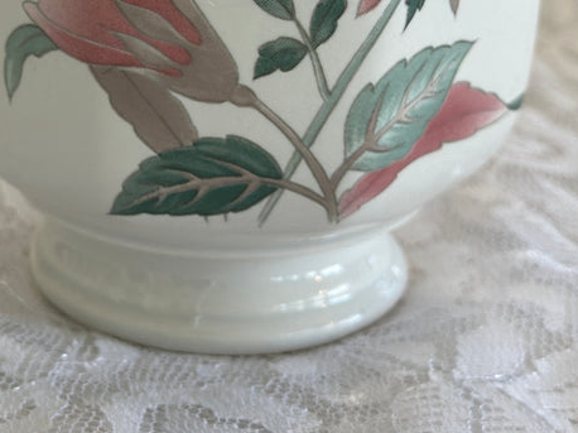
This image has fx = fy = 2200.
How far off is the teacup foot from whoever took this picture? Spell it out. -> Twenty-nine centimetres
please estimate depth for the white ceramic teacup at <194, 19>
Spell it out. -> Twenty-seven centimetres
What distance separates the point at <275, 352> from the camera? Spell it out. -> Twenty-nine centimetres
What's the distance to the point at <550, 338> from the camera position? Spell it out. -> Twenty-nine centimetres
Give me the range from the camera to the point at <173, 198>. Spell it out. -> Twenty-eight centimetres
